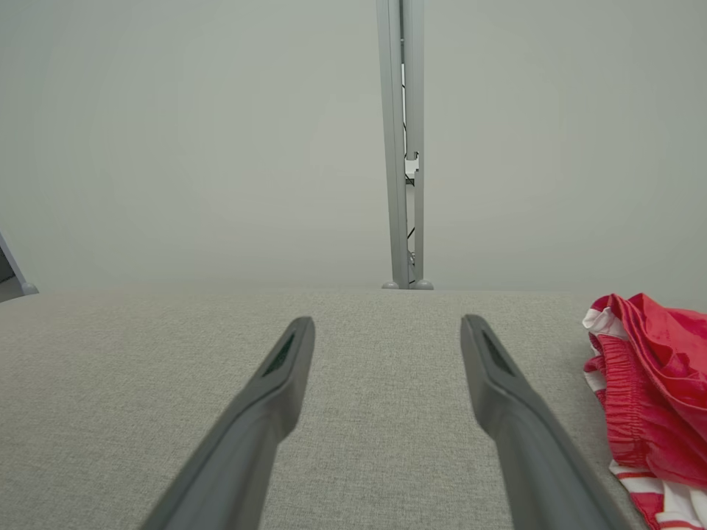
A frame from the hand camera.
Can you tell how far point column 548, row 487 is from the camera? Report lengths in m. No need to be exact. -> 0.05 meters
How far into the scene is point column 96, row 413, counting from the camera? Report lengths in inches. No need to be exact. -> 12 inches
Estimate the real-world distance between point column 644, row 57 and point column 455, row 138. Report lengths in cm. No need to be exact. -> 31 centimeters
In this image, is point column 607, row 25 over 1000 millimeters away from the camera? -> No
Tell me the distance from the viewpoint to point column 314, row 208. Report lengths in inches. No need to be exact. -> 30 inches
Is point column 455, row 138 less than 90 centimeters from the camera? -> Yes
